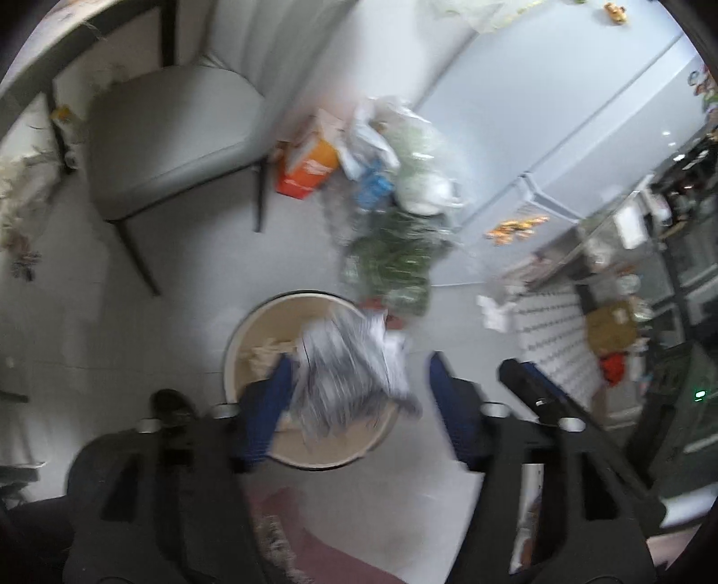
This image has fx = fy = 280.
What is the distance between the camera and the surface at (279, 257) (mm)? 846 millimeters.
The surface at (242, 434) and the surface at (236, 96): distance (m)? 0.626 meters.
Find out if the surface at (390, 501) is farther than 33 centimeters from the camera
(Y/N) Y.
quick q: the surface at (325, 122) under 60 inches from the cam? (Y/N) Y.
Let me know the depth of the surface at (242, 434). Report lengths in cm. 7.3 centimeters.
